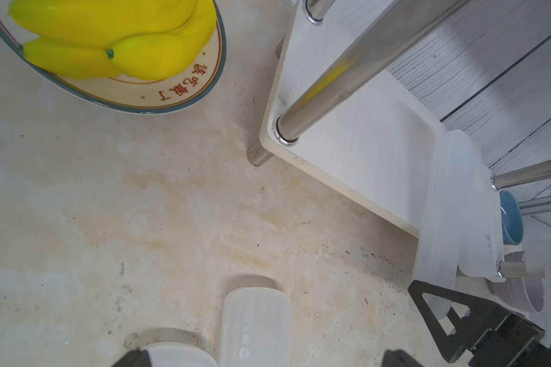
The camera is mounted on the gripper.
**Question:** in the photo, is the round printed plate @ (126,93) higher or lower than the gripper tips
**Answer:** higher

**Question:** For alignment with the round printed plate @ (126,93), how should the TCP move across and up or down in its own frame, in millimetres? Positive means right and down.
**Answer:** (-119, -78)

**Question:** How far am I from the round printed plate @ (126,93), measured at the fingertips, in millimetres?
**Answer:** 233

